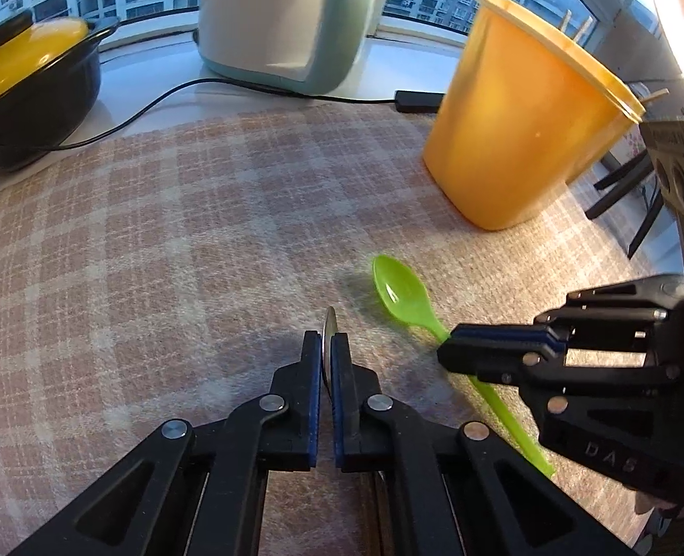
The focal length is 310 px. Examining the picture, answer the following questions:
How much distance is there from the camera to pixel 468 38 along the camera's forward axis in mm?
139

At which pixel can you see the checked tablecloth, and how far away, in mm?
(145, 247), 140 mm

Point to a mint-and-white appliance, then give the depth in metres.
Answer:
(282, 14), 0.164 metres

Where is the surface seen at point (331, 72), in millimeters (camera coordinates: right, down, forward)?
(-5, -149, 192)

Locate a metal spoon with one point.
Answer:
(330, 324)

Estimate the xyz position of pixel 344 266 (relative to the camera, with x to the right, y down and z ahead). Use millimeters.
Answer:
(1, -6, 164)

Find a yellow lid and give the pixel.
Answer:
(20,59)

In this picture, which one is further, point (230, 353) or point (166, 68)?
point (166, 68)

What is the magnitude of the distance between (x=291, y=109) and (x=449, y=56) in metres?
0.389

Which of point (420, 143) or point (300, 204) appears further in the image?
point (420, 143)

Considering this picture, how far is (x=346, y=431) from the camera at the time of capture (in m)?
0.073

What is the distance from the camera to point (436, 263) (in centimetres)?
18.0

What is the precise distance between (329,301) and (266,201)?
0.069 m

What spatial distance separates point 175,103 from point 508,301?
0.289 meters

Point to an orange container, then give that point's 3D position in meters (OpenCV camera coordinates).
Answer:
(519, 130), at (0.099, -0.078, 0.136)

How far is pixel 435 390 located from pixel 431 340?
0.087ft

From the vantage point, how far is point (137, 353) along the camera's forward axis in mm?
116

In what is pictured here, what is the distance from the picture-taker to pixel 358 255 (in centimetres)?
16.9

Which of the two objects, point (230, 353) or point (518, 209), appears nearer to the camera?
point (230, 353)

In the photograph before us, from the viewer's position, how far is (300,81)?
206 millimetres

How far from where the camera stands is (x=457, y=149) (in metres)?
0.182

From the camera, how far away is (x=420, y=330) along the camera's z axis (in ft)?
0.517
